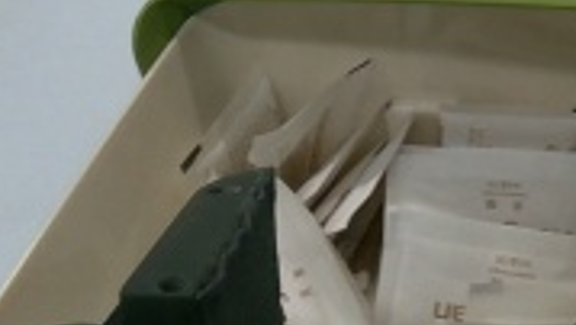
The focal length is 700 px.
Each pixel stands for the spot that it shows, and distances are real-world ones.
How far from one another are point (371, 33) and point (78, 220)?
0.306 feet

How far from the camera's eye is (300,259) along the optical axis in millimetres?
180

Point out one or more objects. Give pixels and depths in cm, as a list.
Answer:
- cream rectangular drawer (65, 259): 17.5 cm
- sachet (490, 313): 16.1 cm

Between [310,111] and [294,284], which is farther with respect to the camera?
[310,111]

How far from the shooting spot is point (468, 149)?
0.203 m

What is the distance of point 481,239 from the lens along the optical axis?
0.569 feet

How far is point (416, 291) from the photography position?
17.3cm

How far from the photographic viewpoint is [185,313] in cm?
7.2

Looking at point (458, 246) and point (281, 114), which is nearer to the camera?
point (458, 246)

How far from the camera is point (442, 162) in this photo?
0.661 feet

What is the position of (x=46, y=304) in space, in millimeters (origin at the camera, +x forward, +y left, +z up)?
(170, 54, -33)

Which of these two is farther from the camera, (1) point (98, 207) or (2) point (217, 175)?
(2) point (217, 175)

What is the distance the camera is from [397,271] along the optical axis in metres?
0.175

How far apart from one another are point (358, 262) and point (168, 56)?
79 millimetres

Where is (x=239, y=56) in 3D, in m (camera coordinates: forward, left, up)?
(0.223, 0.014, 0.033)

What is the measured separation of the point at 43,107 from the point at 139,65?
24.9 centimetres

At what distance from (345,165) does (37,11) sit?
37.8 cm

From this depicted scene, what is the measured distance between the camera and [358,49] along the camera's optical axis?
0.686 ft
